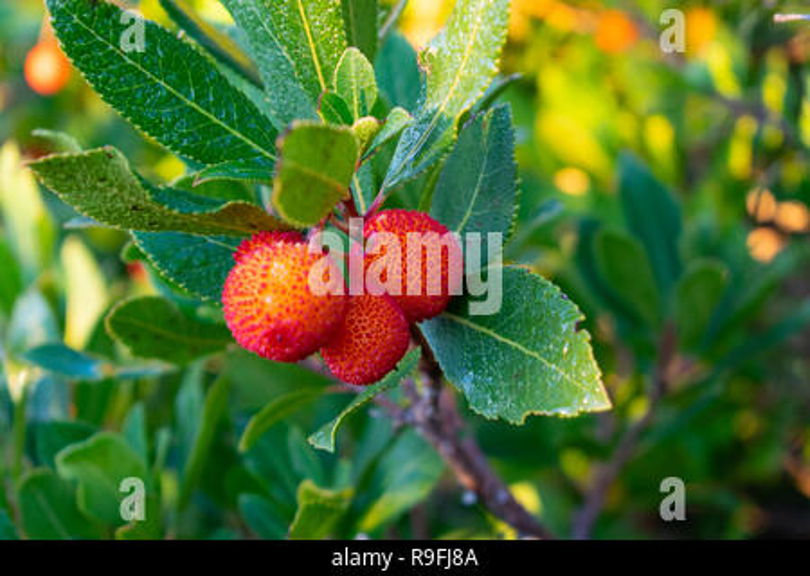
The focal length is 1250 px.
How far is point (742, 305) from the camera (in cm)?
37.2
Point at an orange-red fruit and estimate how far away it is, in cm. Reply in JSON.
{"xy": [281, 297], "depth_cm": 20.8}
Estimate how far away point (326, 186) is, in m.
0.202
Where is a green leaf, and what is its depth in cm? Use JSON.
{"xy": [143, 200], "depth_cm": 20.9}
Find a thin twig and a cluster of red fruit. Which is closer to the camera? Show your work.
Thin twig: pixel (627, 440), depth ≈ 37.1 cm
Cluster of red fruit: pixel (332, 317), depth ≈ 21.2 cm
Compare the depths: 21.2 < 37.1
Answer: cluster of red fruit
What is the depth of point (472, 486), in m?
0.277
